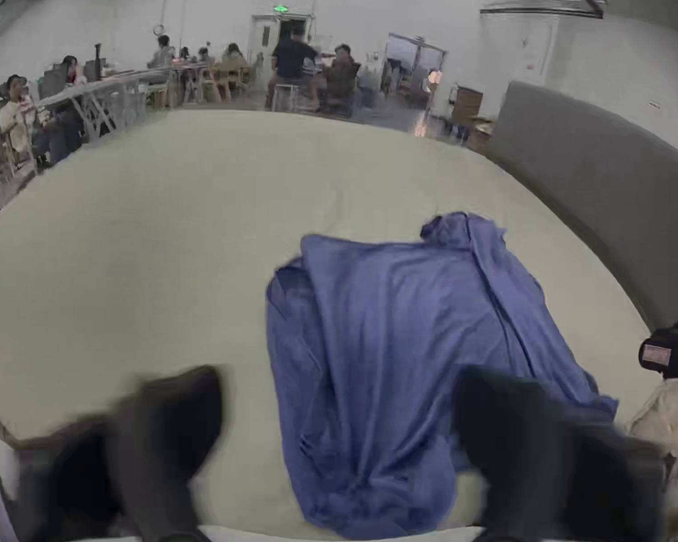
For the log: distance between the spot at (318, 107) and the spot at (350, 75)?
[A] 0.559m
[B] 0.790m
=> [B]
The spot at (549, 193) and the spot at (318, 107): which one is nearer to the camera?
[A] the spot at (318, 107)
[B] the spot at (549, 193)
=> [B]
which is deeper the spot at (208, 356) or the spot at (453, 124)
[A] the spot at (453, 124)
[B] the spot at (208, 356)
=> [A]
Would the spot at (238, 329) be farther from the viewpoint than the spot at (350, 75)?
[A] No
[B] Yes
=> [A]
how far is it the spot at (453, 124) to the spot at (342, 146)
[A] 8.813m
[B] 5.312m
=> [B]
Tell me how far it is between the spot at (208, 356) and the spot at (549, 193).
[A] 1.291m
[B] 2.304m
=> [A]
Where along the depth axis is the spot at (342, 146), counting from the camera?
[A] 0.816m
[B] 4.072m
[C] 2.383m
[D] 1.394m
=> [A]
